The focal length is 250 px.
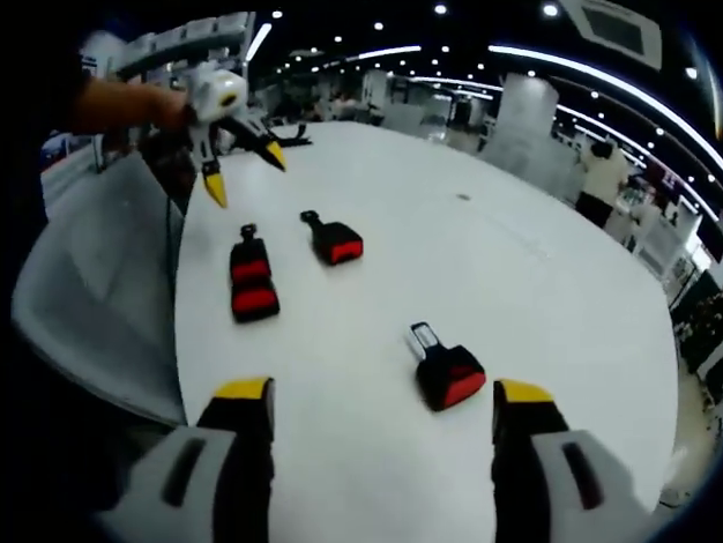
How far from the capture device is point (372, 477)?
13.1 cm

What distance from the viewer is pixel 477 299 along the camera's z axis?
0.278m

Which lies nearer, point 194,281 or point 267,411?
point 267,411

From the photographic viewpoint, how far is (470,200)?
0.538 meters

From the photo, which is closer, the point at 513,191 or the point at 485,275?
the point at 485,275

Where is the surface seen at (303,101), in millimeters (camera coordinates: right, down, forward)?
(-1325, -3748, 4332)

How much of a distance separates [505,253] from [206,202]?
2.045 ft

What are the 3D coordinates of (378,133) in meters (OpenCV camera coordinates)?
(0.092, -0.823, 1.292)

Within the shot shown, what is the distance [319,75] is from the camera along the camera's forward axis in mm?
4272

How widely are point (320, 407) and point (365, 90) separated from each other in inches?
241.37

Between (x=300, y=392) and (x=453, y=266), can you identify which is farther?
(x=453, y=266)

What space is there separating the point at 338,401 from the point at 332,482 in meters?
0.070

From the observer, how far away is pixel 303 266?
0.309 metres

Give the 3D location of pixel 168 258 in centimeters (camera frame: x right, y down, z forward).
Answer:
(-32.1, -2.4, 31.2)

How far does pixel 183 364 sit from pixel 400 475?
0.221 m

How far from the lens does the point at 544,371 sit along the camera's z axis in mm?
195

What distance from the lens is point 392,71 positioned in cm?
441.4

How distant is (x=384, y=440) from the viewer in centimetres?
15.5

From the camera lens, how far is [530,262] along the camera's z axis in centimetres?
35.2

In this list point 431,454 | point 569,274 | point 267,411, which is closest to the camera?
point 267,411

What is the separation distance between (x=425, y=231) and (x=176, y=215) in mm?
499

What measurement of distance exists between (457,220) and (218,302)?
0.424 m

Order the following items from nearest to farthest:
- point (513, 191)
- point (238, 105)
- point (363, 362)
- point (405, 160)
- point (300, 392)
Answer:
point (300, 392) < point (363, 362) < point (238, 105) < point (513, 191) < point (405, 160)
